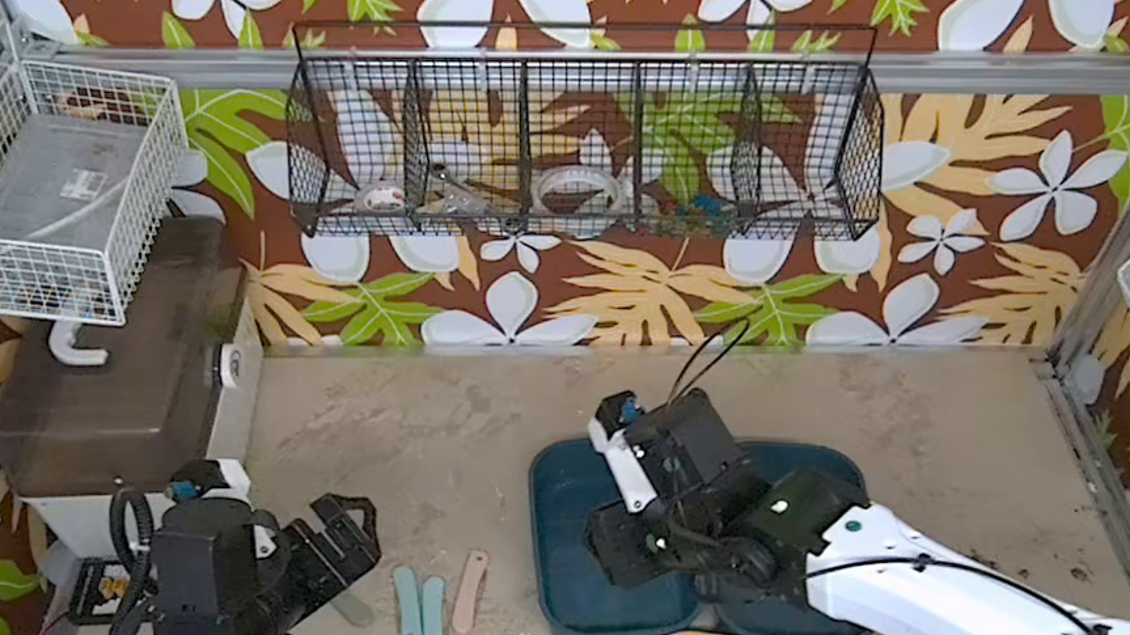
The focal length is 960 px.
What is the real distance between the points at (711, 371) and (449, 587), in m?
0.403
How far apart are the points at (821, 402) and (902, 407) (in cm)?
9.8
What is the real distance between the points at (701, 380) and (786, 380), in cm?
48.1
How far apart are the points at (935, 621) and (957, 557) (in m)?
0.047
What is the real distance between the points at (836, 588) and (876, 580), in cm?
2.8
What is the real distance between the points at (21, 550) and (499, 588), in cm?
50.0
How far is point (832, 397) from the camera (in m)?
1.191
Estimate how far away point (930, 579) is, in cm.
54.4
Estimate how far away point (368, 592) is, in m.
0.997
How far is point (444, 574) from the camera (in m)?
1.027
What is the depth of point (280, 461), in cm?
113.3
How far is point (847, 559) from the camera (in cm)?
56.7
